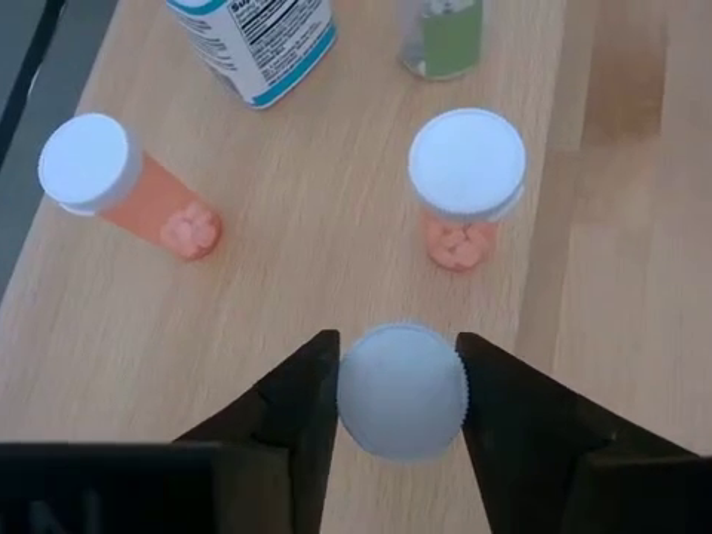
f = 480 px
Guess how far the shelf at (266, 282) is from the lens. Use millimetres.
About 183 millimetres
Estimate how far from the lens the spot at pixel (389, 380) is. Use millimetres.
About 89 millimetres
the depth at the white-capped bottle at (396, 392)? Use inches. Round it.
About 3 inches
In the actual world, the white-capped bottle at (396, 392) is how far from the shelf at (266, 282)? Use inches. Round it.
About 4 inches
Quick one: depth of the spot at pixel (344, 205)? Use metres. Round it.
About 0.18 metres
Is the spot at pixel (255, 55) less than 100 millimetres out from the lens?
No
